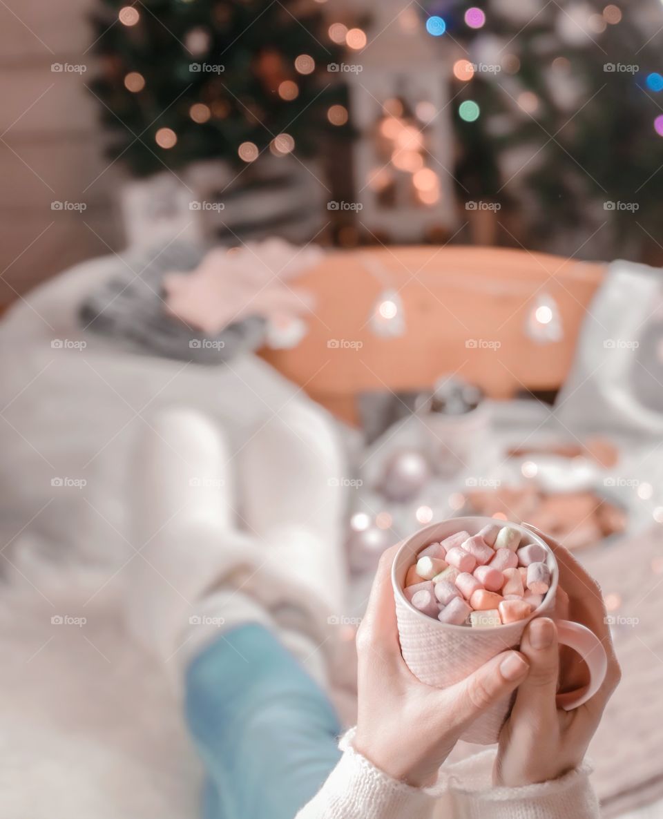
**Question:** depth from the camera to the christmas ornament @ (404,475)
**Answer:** 45.8 inches.

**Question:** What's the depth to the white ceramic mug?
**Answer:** 20.8 inches.

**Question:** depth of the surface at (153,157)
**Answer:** 46.8 inches.

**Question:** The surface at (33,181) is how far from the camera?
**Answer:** 47.2 inches.

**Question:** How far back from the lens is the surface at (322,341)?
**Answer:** 50.8 inches.

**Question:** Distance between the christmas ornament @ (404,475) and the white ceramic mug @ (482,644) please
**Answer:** 25.1 inches.

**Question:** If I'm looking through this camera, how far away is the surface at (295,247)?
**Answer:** 50.4 inches.

